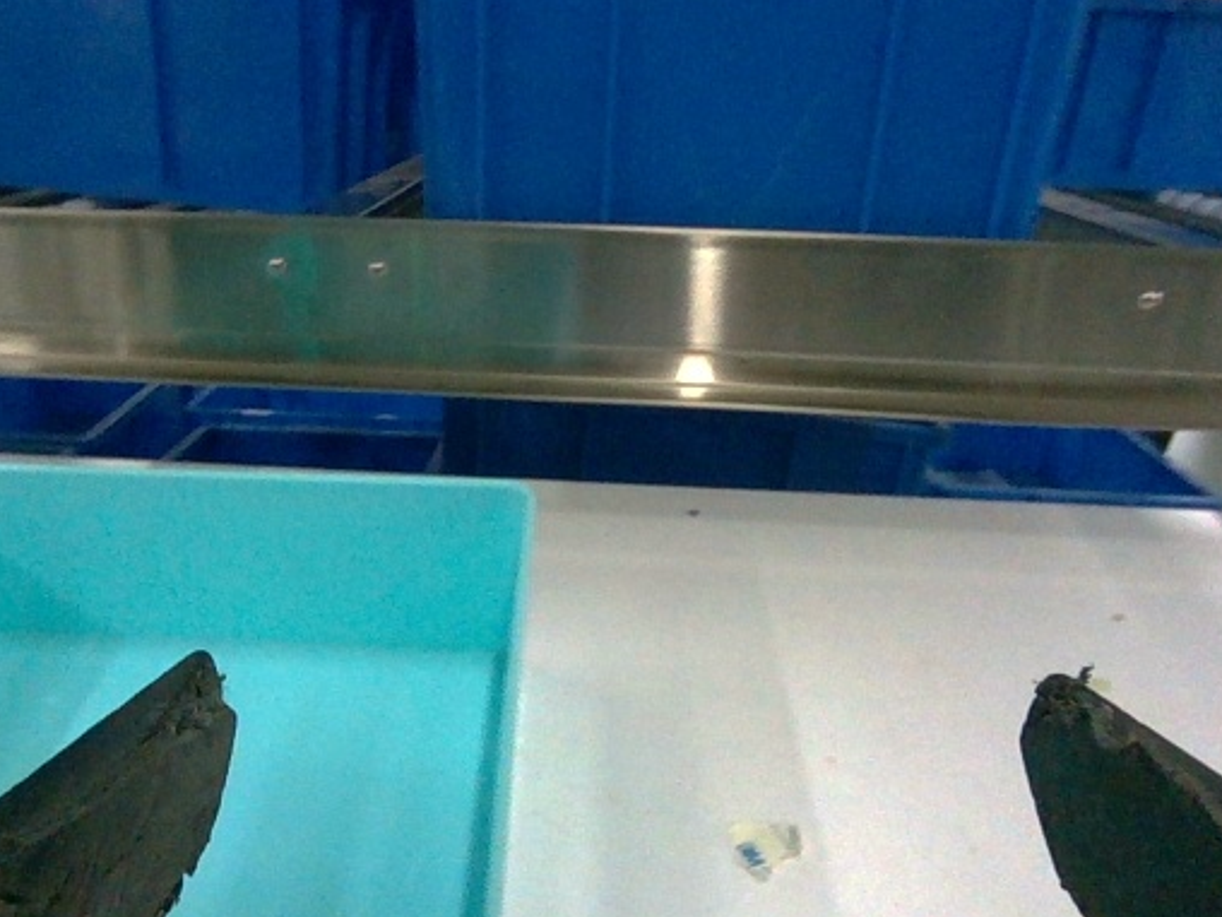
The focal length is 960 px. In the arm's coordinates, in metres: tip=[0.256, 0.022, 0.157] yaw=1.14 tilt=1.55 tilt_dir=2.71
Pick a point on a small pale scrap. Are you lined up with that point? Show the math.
Small pale scrap: at (766, 845)
Where the gripper would land if lowered vertically: below the image
Gap right in the image ≈ 0.083 m
Gap up in the image ≈ 0.178 m
Image right, in the arm's axes = (cos(yaw), sin(yaw)) = (cos(1.14), sin(1.14)) = (0.418, 0.909)
Image up, in the arm's axes = (-sin(yaw), cos(yaw)) = (-0.909, 0.418)
Move = gap right × image right + gap up × image up = 0.083 × (0.418, 0.909) + 0.178 × (-0.909, 0.418) = (-0.127, 0.150) m
Goal = tip + move = (0.256, 0.022) + (-0.127, 0.150) = (0.129, 0.172) m
Length of the move = √((-0.127)² + 0.150²) = 0.197 m
Lined up (within 0.02 m)? 0.197 ≥ 0.02, so no
